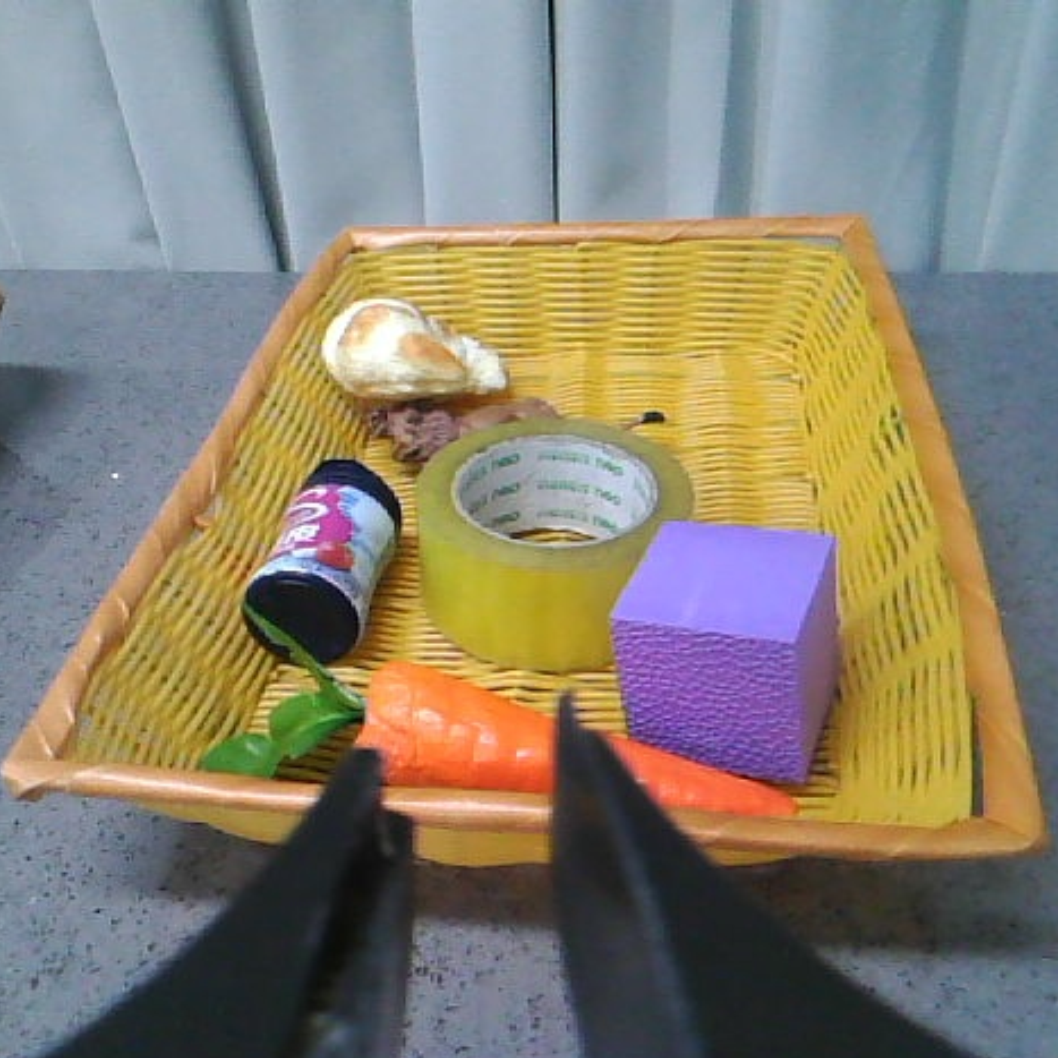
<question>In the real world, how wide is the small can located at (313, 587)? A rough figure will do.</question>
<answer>4 cm</answer>
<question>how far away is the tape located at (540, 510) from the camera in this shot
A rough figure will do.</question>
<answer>49 cm</answer>
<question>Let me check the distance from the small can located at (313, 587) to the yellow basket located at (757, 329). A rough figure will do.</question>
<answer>31 cm</answer>
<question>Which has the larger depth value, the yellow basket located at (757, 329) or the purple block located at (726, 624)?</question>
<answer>the yellow basket</answer>
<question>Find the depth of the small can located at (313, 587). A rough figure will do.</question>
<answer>41 cm</answer>
